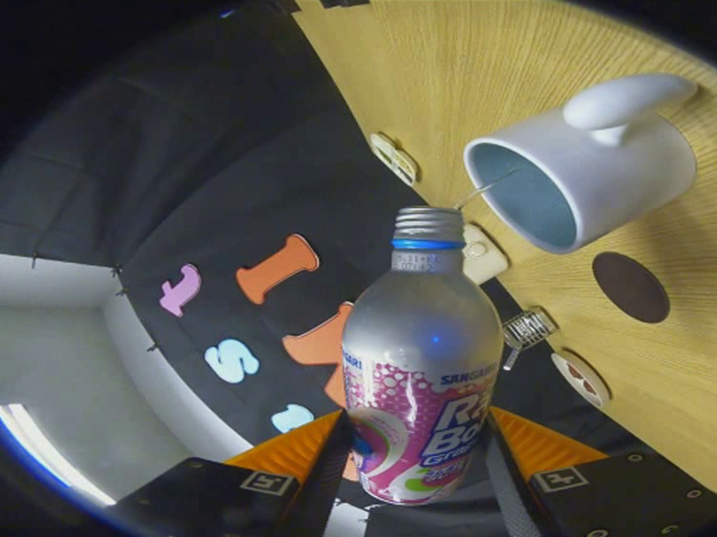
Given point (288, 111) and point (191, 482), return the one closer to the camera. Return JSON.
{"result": "point (191, 482)"}
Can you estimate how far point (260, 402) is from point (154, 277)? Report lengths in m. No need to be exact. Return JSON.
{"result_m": 0.68}
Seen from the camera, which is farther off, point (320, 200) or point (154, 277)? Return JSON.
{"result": "point (154, 277)"}
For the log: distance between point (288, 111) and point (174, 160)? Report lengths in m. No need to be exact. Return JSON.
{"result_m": 0.42}
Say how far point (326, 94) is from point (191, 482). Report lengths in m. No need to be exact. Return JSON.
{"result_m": 1.03}
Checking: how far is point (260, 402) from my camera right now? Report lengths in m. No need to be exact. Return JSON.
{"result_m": 1.01}
